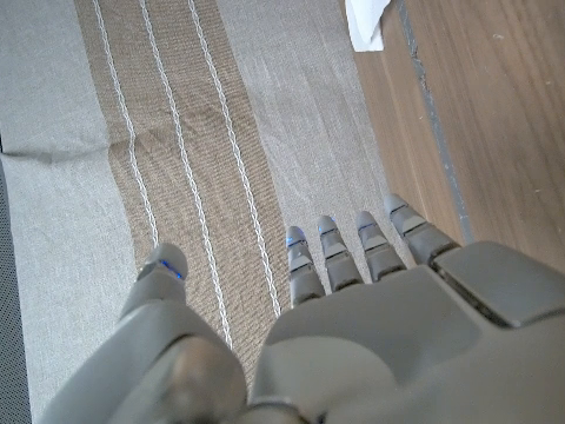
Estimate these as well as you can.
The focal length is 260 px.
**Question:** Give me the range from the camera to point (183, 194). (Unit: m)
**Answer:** The depth is 0.572 m.

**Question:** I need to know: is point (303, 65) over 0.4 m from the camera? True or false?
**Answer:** true

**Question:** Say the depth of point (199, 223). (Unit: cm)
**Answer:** It's 56.0 cm away.

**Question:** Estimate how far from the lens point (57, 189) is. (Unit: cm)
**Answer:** I'd estimate 63.4 cm.

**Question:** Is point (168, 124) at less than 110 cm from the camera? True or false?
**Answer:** true

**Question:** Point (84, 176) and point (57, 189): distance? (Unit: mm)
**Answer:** It's about 71 mm.

